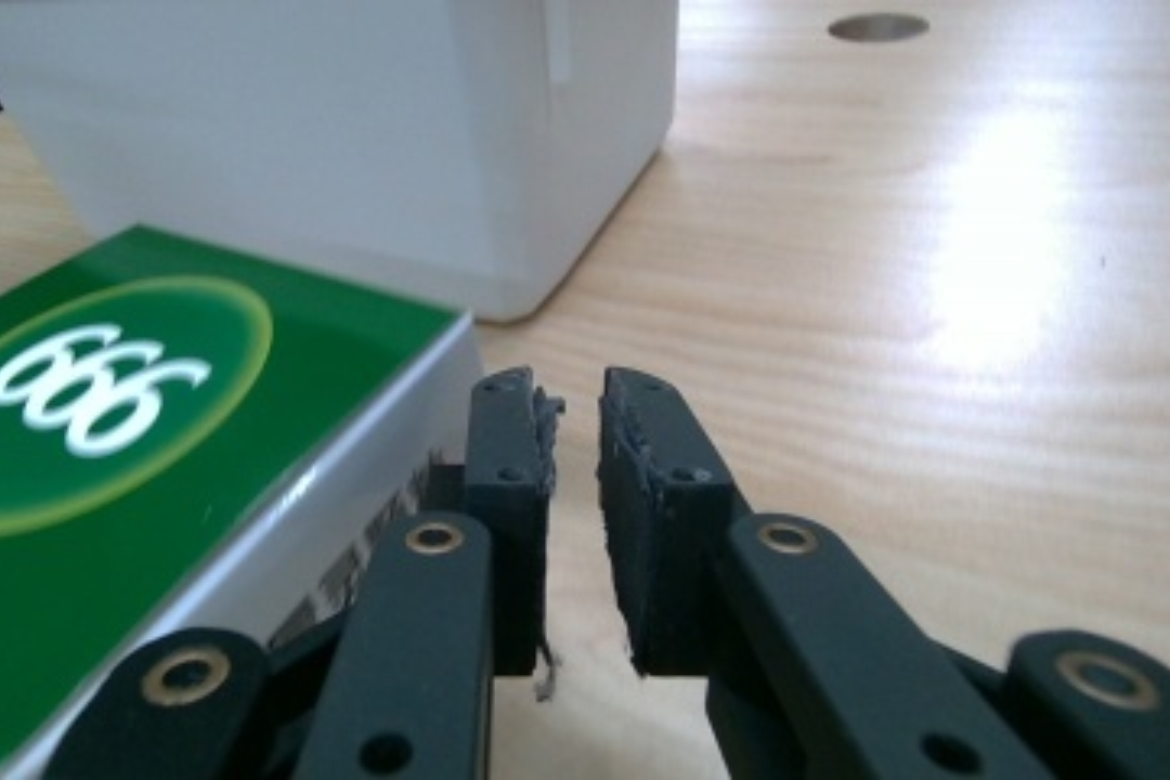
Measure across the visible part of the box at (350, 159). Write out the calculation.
Physical span ~ 23.4 cm
Edge pixels: (40, 159), (648, 159)
Apparent span = 648 - 40 = 608 px
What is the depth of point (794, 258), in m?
0.23
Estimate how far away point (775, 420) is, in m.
0.18
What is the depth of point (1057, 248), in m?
0.21
